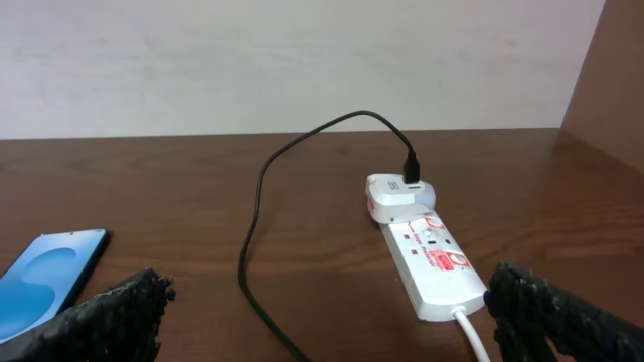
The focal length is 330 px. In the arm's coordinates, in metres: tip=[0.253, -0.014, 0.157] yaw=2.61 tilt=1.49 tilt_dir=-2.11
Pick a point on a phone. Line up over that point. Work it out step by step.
Phone: at (43, 281)
Going straight down, the gripper lands: below the picture
Error right in the picture ≈ -0.251 m
Error up in the picture ≈ 0.146 m
Picture right, in the arm's axes = (cos(yaw), sin(yaw)) = (cos(2.61), sin(2.61)) = (-0.862, 0.507)
Picture up, in the arm's axes = (-sin(yaw), cos(yaw)) = (-0.507, -0.862)
Move = error right × picture right + error up × picture up = -0.251 × (-0.862, 0.507) + 0.146 × (-0.507, -0.862) = (0.142, -0.253) m
New position = tip + move = (0.253, -0.014) + (0.142, -0.253) = (0.395, -0.267) m
Length of the move = √(0.142² + (-0.253)²) = 0.290 m
Already lined up (within 0.02 m)? 0.290 ≥ 0.02, so no
